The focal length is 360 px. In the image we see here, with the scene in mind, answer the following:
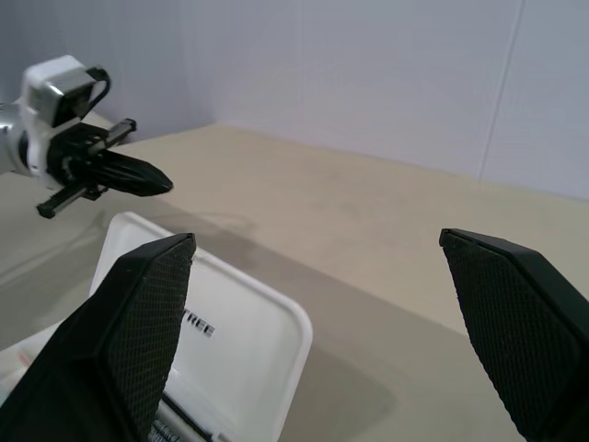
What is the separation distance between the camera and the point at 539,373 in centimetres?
6.4

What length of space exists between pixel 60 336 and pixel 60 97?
0.27 meters

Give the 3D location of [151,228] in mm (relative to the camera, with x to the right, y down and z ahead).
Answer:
(-102, 6, 267)

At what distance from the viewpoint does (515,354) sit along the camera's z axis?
70 mm

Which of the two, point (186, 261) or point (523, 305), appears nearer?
point (523, 305)

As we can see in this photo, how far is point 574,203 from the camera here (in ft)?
1.65

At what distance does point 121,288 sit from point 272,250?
35.7 centimetres

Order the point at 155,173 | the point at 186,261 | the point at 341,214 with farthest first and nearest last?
1. the point at 341,214
2. the point at 155,173
3. the point at 186,261

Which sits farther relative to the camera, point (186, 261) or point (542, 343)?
point (186, 261)

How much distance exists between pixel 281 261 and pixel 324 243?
0.207 ft

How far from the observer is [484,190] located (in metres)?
0.56

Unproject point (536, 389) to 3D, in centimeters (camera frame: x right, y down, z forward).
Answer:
(4.4, 3.0, 6.5)

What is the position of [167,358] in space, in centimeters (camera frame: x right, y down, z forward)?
(-2.6, 3.0, 7.8)

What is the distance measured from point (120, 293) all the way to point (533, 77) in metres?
0.59

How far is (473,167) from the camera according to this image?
0.58 metres

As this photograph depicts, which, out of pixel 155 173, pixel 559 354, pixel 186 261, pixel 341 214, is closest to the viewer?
pixel 559 354

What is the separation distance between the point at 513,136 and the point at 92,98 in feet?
1.81

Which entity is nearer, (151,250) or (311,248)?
(151,250)

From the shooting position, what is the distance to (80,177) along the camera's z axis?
31.3cm

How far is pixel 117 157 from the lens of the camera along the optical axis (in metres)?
0.32

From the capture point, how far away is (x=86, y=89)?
289 mm

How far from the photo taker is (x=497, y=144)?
0.55m

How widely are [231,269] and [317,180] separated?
41.4 cm
